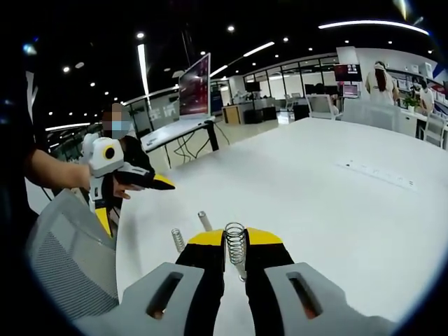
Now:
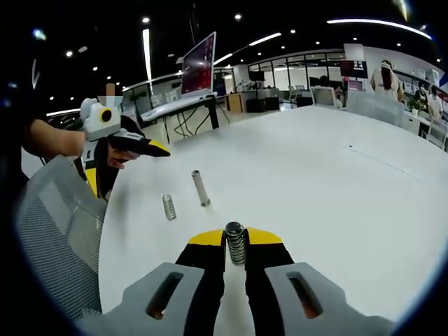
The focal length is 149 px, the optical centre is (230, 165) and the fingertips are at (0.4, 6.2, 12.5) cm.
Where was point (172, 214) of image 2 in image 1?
[181, 245]
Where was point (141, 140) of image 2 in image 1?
[146, 174]
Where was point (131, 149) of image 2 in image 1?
[137, 183]
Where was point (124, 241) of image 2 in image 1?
[139, 272]
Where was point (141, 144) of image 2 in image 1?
[146, 179]
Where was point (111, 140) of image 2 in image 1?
[116, 174]
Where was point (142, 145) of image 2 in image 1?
[147, 180]
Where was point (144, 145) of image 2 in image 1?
[149, 180]
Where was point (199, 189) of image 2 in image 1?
[206, 225]
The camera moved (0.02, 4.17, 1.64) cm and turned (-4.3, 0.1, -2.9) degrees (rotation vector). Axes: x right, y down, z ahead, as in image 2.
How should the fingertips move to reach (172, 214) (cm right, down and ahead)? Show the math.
Same point in image 1: (181, 245)
Lens distortion: too large to triangulate
Depth by eye ≈ 20.4 cm
Right of the camera ≈ -8.8 cm
Down from the camera ≈ 7.5 cm
From the fingertips = (right, down, depth) − fingertips = (-8.8, 7.5, 20.4) − (0.4, 6.2, 12.5) = (-9.2, 1.3, 7.9) cm
Between the fingers? no
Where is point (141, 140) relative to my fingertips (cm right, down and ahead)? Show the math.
Same point in image 1: (146, 174)
Lens distortion: too large to triangulate
Depth by eye ≈ 24.2 cm
Right of the camera ≈ -16.7 cm
Down from the camera ≈ -4.7 cm
From the fingertips = (right, down, depth) − fingertips = (-16.7, -4.7, 24.2) − (0.4, 6.2, 12.5) = (-17.1, -10.9, 11.7) cm
Between the fingers? no
